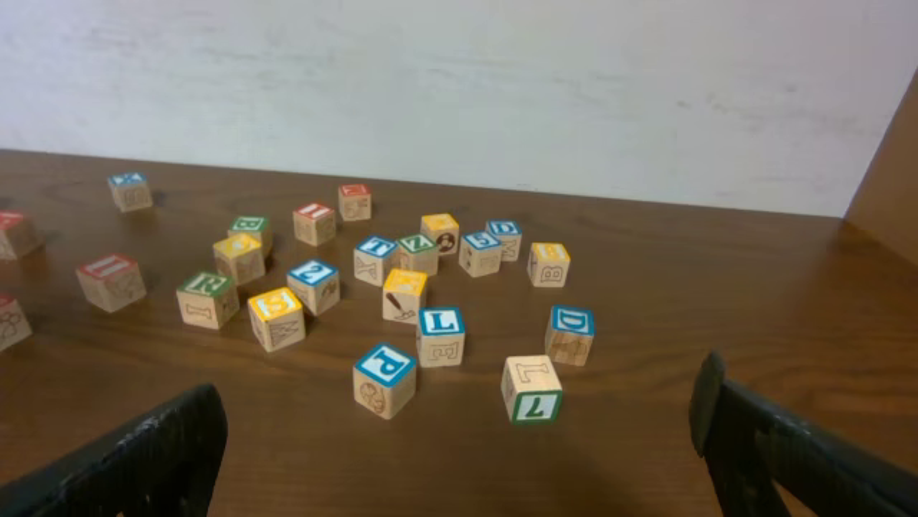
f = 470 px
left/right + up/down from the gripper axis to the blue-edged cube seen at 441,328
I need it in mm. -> 11 millimetres to the left, then 108 millimetres down.
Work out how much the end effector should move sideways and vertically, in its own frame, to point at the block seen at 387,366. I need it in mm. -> 42 millimetres to the left, then 109 millimetres down.
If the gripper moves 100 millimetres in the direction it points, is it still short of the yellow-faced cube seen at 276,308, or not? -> Yep.
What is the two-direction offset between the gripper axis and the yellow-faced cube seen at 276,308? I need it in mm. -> 128 millimetres to the left, then 99 millimetres down.
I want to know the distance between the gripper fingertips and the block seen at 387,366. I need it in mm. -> 199 millimetres.
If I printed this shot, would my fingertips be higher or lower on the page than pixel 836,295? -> Lower.
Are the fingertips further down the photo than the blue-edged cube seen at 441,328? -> Yep.
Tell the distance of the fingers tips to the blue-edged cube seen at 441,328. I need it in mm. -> 229 millimetres.
